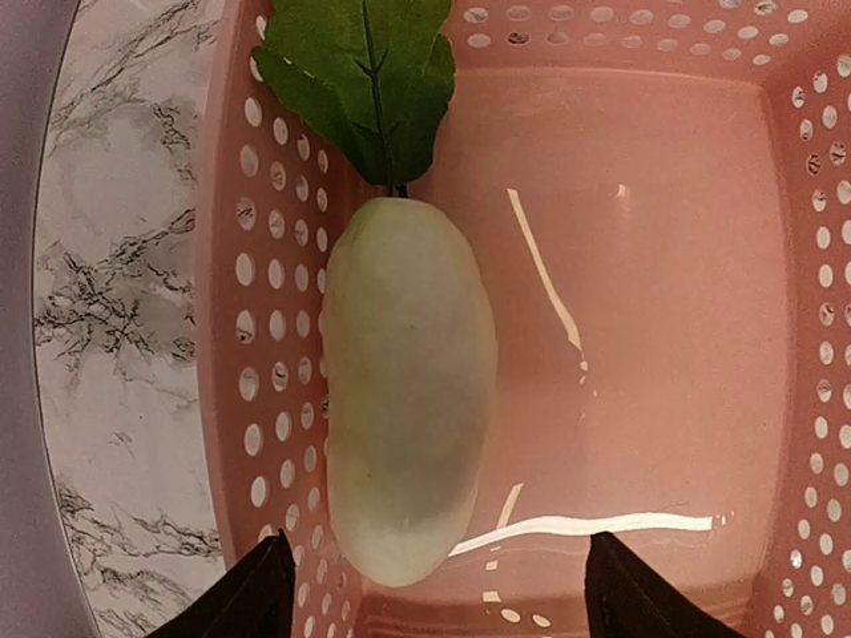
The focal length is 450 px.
Pushed sideways the short way to the frame's border, which border does the pink basket at (642, 176) hit, right or left?
right
Suppose the image is cut in two down the middle and only the left piece is saved. Is the part of the pink basket at (642, 176) in the saved piece?
no
